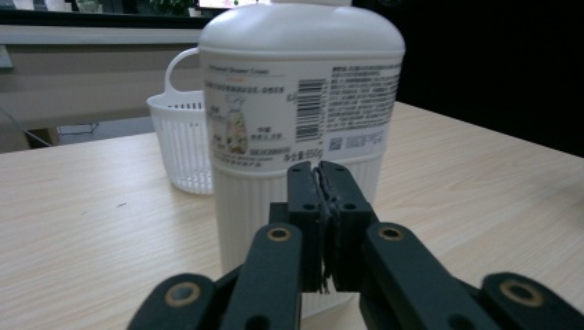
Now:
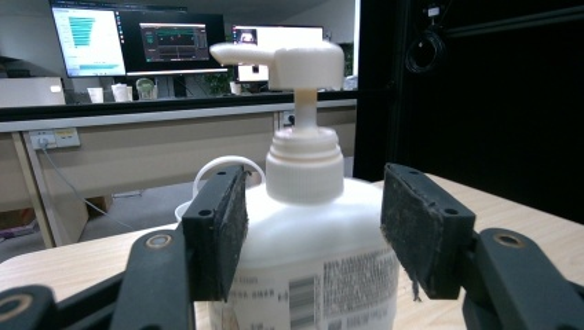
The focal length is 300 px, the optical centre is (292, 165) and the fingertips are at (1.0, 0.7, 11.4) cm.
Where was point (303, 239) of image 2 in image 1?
[313, 35]
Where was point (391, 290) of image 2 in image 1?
[388, 115]
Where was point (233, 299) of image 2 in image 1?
[242, 95]
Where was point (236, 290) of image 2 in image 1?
[245, 85]
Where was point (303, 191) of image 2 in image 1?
out of view
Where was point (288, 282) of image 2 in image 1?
[298, 82]
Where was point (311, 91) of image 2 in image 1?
out of view
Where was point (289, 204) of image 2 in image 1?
[297, 4]
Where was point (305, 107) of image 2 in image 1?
out of view
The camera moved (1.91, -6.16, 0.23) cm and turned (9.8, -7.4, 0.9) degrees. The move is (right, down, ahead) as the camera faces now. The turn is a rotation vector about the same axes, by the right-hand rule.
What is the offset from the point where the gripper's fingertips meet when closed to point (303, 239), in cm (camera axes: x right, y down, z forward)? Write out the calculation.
Same point in image 1: (313, 35)
Lens distortion: small
Corrected for the turn = (313, 35) rotated by (-9.8, 7.4, -0.9) degrees = (349, 90)
Shift in y = 90 - 239 = -149 px
Pixels from centre = 90 - 165 = -75 px
Depth = (focal length * move down - pixels from centre * move ahead) / shift = (300 * (-6.16) - (-75) * 0.23) / (-149) = (-1848 - (-17.25)) / (-149) = -1830.75 / (-149) = 12.3 cm
Right of the camera = (x - centre x) * depth / focal length = (303 - 292) * 12.3 / 300 = 0.5 cm
Down from the camera = (y - centre y) * depth / focal length = (239 - 165) * 12.3 / 300 = 3.0 cm
From the fingertips = (right, down, depth) - fingertips = (0.5, 3.0, 12.3) - (1.0, 0.7, 11.4) = (-0.5, 2.3, 0.9) cm
Would the fingertips close on that exact spot? no
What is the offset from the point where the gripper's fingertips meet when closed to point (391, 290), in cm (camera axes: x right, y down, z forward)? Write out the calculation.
Same point in image 1: (388, 115)
Lens distortion: small
Corrected for the turn = (388, 115) rotated by (-9.8, 7.4, -0.9) degrees = (431, 164)
Shift in y = 164 - 290 = -126 px
Pixels from centre = 164 - 165 = -1 px
Depth = (focal length * move down - pixels from centre * move ahead) / shift = (300 * (-6.16) - (-1) * 0.23) / (-126) = (-1848 - (-0.23)) / (-126) = -1847.77 / (-126) = 14.7 cm
Right of the camera = (x - centre x) * depth / focal length = (391 - 292) * 14.7 / 300 = 4.9 cm
Down from the camera = (y - centre y) * depth / focal length = (290 - 165) * 14.7 / 300 = 6.1 cm
From the fingertips = (right, down, depth) - fingertips = (4.9, 6.1, 14.7) - (1.0, 0.7, 11.4) = (3.9, 5.4, 3.3) cm
Would the fingertips close on that exact spot? no
